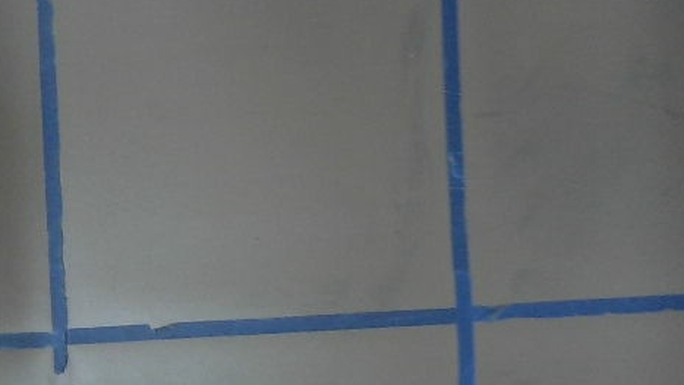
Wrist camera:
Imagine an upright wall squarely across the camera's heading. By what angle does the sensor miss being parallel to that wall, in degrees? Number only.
88

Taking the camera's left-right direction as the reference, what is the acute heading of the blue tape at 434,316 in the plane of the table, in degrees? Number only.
3

